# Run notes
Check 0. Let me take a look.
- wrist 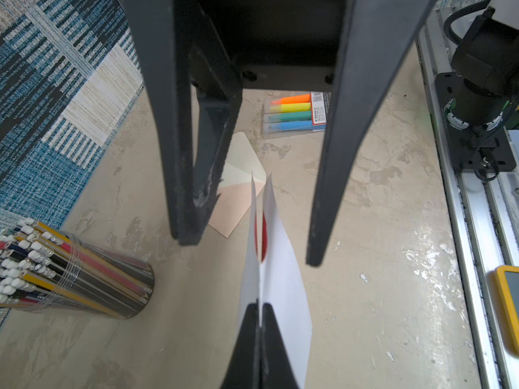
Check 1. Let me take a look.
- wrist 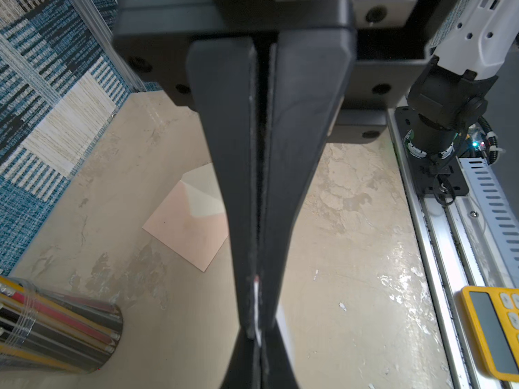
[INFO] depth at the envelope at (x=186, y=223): 16.8 inches
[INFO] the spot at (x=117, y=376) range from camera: 12.7 inches
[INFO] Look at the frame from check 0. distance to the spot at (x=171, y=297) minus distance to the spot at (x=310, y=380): 3.4 inches
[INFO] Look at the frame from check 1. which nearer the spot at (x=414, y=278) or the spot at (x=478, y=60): the spot at (x=478, y=60)
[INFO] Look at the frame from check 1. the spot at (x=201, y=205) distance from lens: 17.5 inches
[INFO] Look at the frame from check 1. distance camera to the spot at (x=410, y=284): 12.3 inches
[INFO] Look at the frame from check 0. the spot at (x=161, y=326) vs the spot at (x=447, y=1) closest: the spot at (x=161, y=326)
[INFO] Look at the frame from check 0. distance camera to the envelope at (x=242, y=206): 16.0 inches
